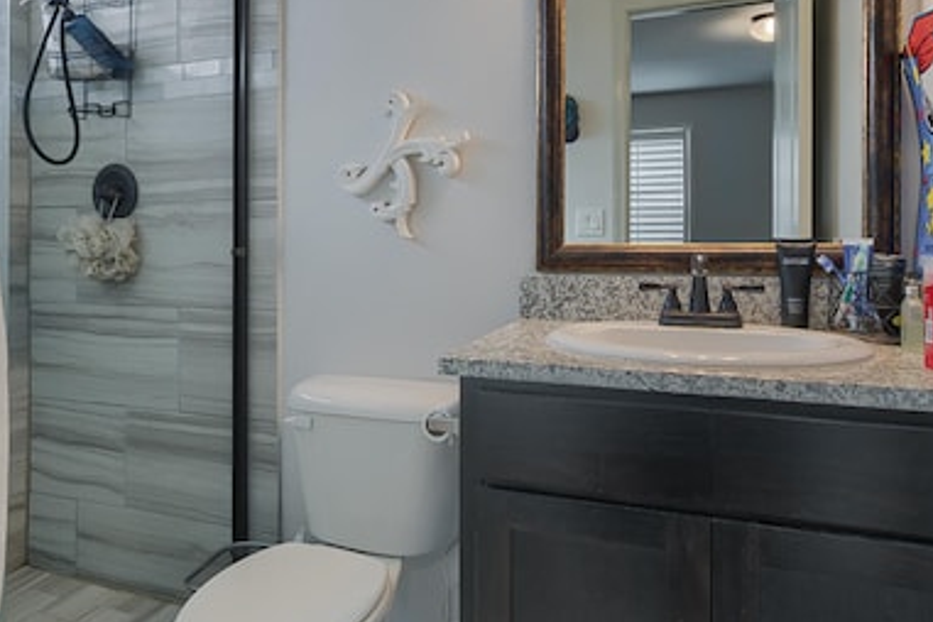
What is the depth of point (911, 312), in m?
1.254
